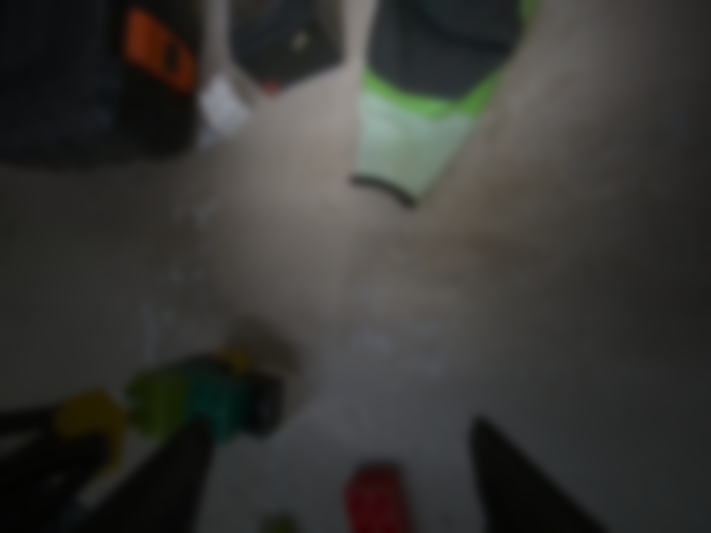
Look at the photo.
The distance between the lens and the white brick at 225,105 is 23.7 centimeters.
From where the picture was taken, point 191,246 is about 27.3 centimeters away.
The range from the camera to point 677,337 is 15.5 centimeters.
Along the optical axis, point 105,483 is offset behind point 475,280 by 12.1 centimeters.
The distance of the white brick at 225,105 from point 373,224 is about 15.5 centimeters.
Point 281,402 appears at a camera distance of 20.4 centimeters.
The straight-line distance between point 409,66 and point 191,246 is 22.8 centimeters.
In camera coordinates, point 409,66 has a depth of 18.2 centimeters.
